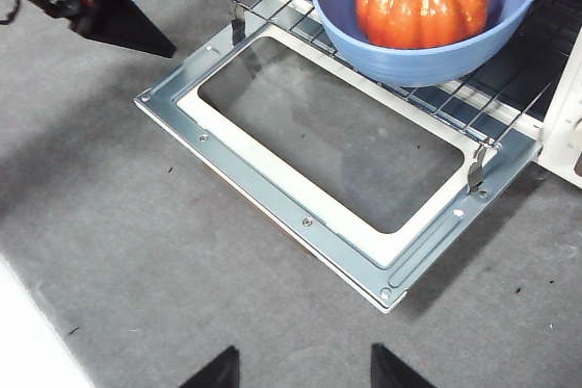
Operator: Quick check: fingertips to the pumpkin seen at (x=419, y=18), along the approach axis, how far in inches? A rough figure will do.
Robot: 8 in ahead.
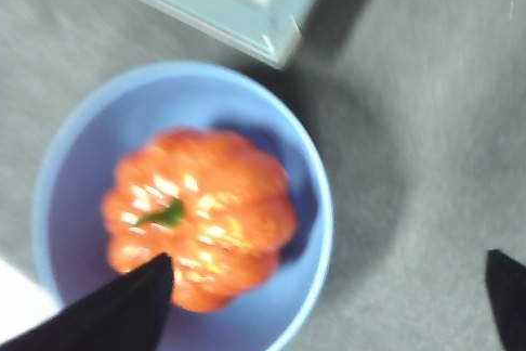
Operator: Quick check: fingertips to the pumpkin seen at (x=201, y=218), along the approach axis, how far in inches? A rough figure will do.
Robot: 3 in ahead.
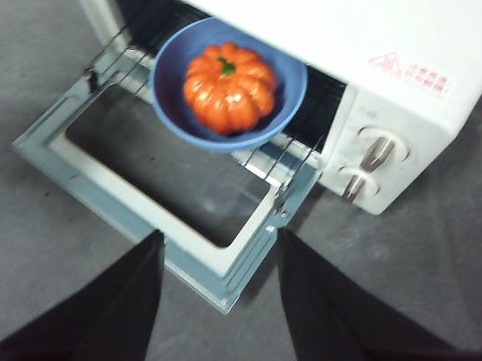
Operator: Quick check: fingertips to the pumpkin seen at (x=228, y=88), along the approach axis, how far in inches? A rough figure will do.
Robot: 9 in ahead.
